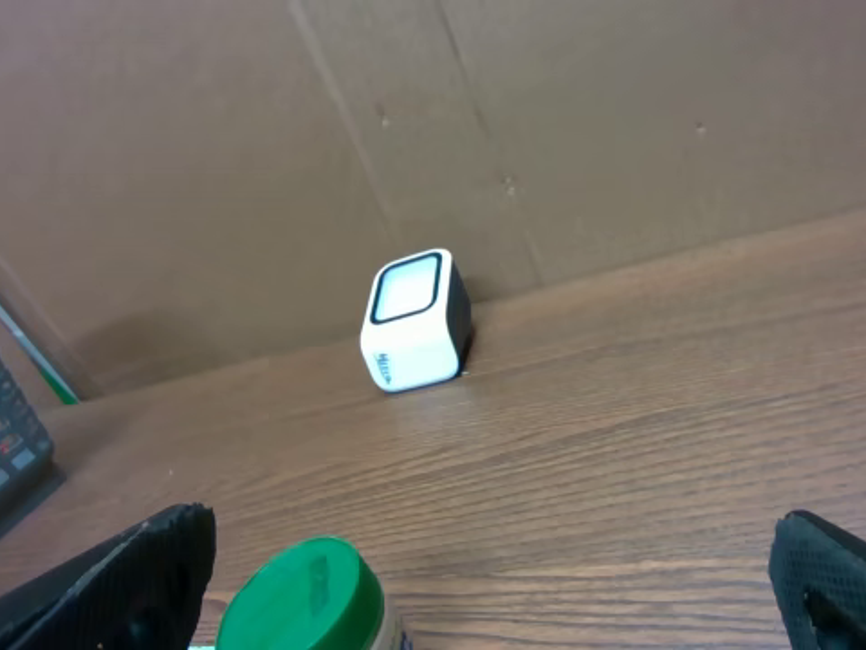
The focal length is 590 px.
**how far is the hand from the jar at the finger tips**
Distance is 181 mm.

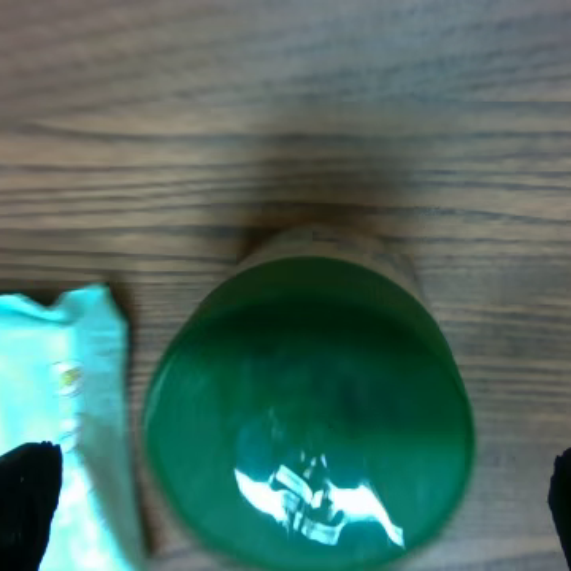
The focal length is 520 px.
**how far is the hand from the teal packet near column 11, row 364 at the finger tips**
Distance is 119 mm.

